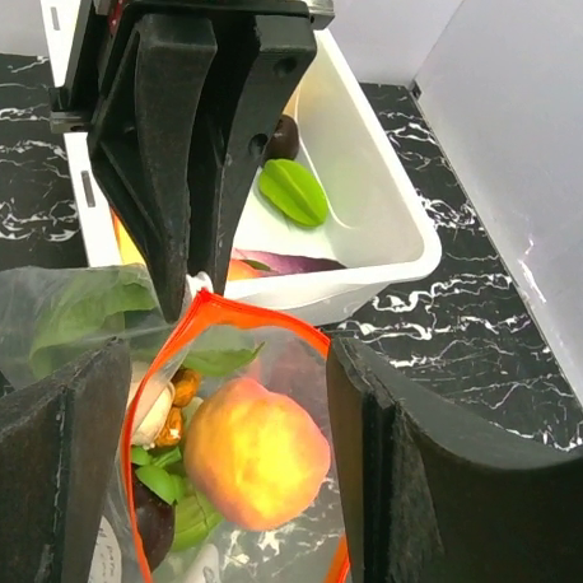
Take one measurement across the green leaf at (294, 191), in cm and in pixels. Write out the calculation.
Actual span ~ 5.9 cm
Edge pixels: (280, 209), (311, 172)
Apparent span = sqrt((311 - 280)**2 + (209 - 172)**2) = 48 px
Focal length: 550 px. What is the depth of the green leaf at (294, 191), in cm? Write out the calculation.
Distance from the camera = focal length * actual span / apparent span = 550 * 5.9 / 48 = 67.6 cm
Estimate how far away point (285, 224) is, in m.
0.653
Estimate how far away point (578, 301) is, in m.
0.688
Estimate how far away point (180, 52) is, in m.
0.157
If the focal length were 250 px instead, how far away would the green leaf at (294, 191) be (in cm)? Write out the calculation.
Distance from the camera = focal length * actual span / apparent span = 250 * 5.9 / 48 = 30.7 cm
